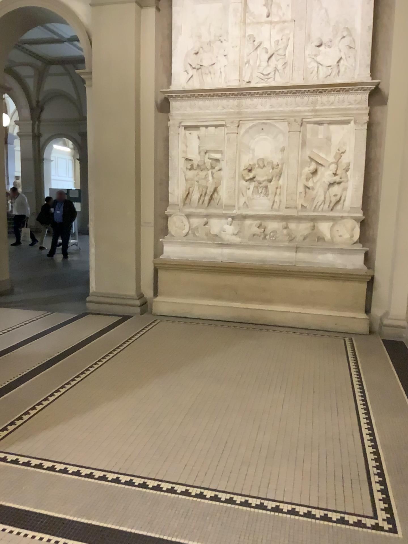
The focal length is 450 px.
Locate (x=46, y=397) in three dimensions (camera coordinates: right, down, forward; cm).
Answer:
(-121, 97, 347)

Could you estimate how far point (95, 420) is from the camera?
10.3 ft

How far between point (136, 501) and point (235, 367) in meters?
2.01

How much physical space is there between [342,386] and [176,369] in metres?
1.45

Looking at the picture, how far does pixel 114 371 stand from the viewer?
4012mm

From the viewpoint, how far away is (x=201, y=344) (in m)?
4.84

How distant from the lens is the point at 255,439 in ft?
9.69

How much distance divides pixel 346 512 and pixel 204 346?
263 cm

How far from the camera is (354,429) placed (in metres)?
3.12

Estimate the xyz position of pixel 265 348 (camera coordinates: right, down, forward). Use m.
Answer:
(0.64, 0.82, 4.76)

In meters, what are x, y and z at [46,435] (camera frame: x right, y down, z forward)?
(-1.02, 1.06, 2.93)

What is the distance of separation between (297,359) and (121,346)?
178 centimetres

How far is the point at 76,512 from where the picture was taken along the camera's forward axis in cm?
224

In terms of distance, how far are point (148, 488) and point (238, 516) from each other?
503 millimetres

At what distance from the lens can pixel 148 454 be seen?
108 inches

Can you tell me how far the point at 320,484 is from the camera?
250 cm

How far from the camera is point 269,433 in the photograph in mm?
3039
